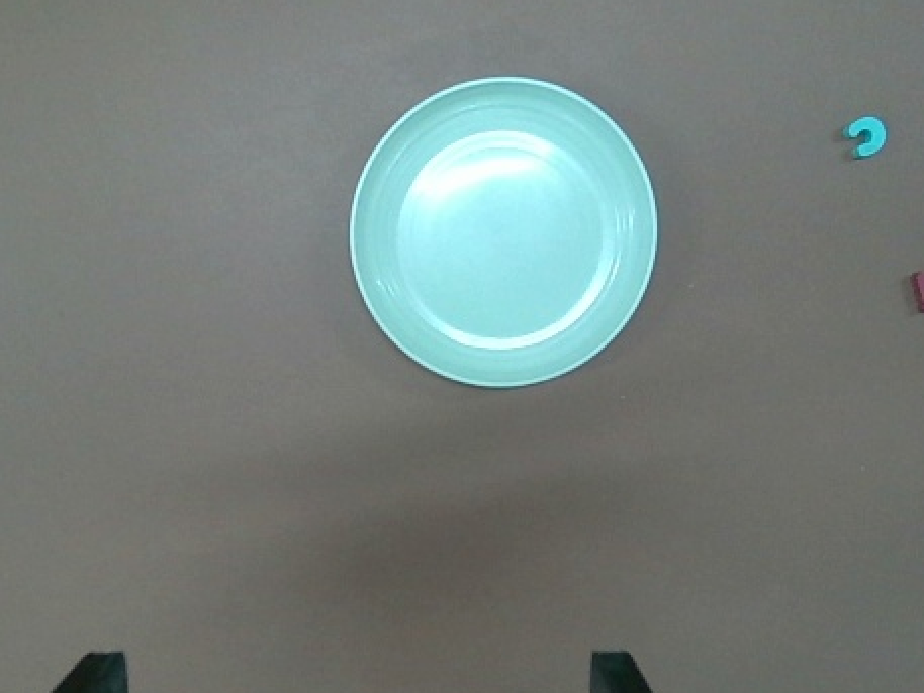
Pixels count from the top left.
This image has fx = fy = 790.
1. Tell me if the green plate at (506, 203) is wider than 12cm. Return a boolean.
True
